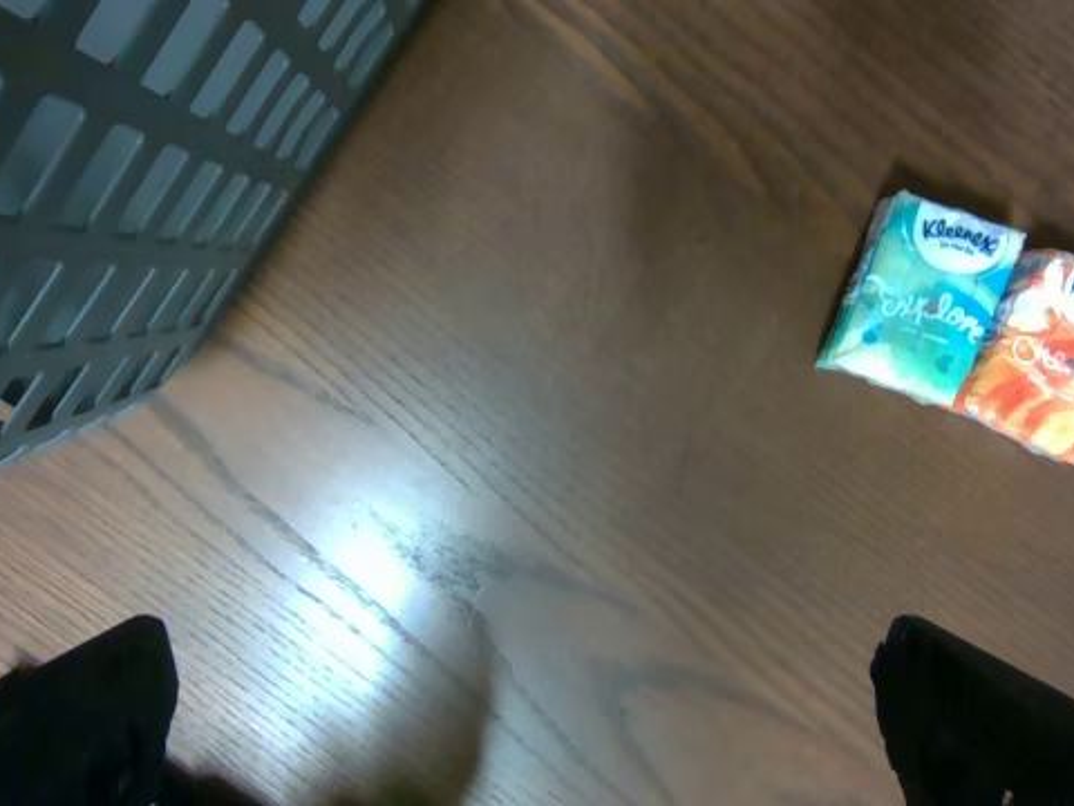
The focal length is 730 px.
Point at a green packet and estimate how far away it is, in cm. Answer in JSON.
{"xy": [938, 260], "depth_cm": 28.1}
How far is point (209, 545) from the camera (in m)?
0.343
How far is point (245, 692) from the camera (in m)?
0.349
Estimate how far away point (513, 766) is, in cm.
34.4
